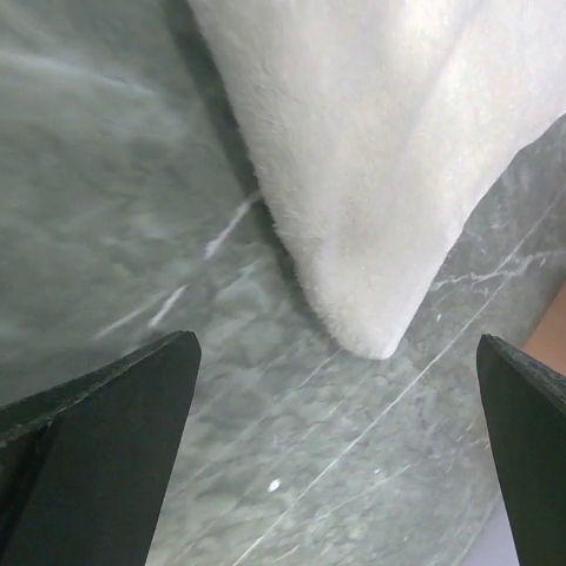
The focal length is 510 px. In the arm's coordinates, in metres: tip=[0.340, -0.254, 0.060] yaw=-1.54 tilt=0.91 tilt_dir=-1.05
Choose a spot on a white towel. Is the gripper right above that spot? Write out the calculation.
White towel: pixel (393, 93)
Going straight down, the gripper lands at: (232, 289)
Gap right in the image ~ 0.056 m
Gap up in the image ~ 0.061 m
Image right, in the arm's axes = (cos(yaw), sin(yaw)) = (cos(-1.54), sin(-1.54)) = (0.031, -1.000)
Image up, in the arm's axes = (-sin(yaw), cos(yaw)) = (1.000, 0.031)
Move = gap right * image right + gap up * image up = 0.056 * (0.031, -1.000) + 0.061 * (1.000, 0.031) = (0.063, -0.054) m
Target = tip + move = (0.340, -0.254) + (0.063, -0.054) = (0.403, -0.308) m
Distance to move = sqrt(0.063**2 + (-0.054)**2) = 0.083 m
Lined up (within 0.02 m)? 0.083 >= 0.02, so no
